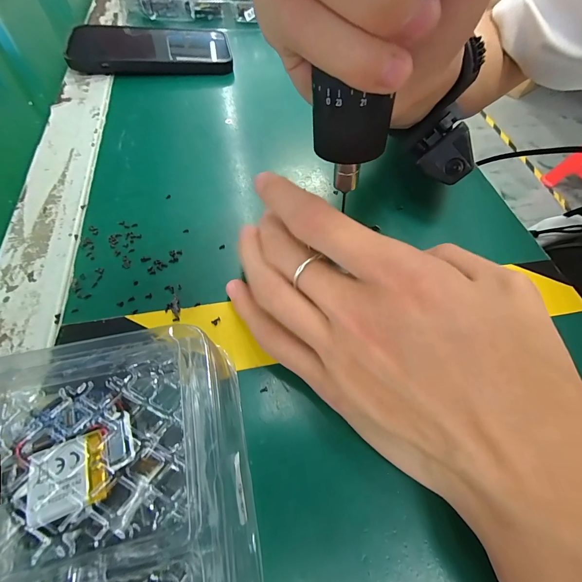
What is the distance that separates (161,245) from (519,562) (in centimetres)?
20.5

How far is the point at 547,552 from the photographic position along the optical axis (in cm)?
8.4

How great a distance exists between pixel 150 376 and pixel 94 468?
0.104 ft

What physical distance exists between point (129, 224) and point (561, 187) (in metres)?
1.965

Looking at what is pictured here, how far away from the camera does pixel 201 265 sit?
0.176m

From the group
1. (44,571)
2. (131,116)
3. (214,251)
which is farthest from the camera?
(131,116)

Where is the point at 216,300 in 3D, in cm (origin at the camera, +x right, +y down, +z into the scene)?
(-4.2, 0.5, 16.4)

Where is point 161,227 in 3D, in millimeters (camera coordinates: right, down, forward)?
(-83, -41, 188)

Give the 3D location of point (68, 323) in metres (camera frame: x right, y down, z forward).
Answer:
(-0.113, 0.017, 0.150)

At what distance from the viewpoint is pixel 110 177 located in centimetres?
20.8

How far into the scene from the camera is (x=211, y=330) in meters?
0.155

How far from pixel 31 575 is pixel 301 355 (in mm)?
101

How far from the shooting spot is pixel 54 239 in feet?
0.576

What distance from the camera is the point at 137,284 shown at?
0.543 ft

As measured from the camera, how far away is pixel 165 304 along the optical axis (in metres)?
0.160

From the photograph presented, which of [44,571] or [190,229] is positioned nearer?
[44,571]

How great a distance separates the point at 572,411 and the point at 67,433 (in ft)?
0.547

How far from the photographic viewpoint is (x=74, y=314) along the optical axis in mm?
153

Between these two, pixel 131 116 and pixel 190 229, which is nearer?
pixel 190 229

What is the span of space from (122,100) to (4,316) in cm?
21.2

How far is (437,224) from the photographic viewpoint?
8.38 inches

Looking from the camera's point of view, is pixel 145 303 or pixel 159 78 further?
pixel 159 78

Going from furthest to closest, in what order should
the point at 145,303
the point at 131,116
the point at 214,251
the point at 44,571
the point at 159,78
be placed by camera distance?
the point at 159,78 → the point at 131,116 → the point at 214,251 → the point at 145,303 → the point at 44,571
